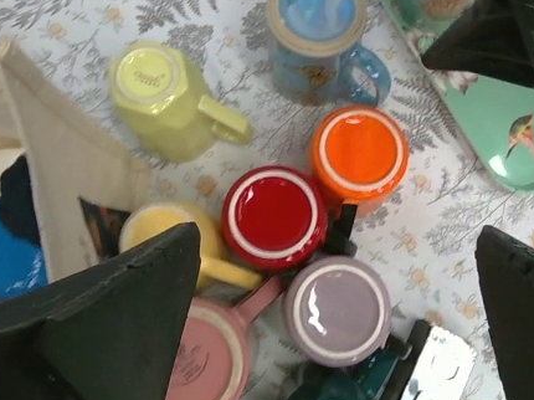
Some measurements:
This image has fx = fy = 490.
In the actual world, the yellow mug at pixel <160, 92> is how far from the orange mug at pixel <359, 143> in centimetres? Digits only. 16.2
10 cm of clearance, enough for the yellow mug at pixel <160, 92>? yes
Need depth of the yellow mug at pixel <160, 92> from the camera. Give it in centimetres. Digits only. 37.1
